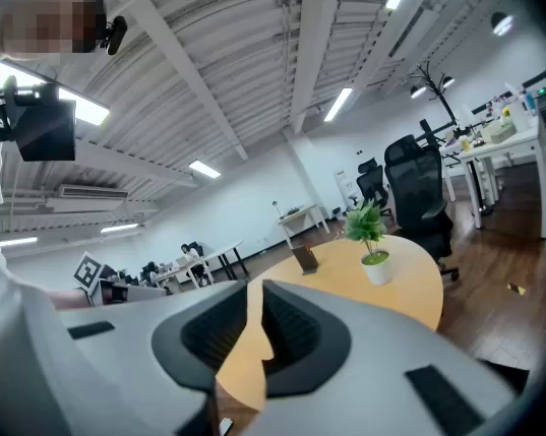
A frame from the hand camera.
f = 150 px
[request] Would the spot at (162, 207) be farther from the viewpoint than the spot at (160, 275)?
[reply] yes
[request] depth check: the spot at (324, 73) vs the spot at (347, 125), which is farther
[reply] spot at (347, 125)
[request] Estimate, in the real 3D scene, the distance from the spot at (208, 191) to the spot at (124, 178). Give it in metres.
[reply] 2.35
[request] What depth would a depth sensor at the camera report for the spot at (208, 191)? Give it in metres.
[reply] 4.30
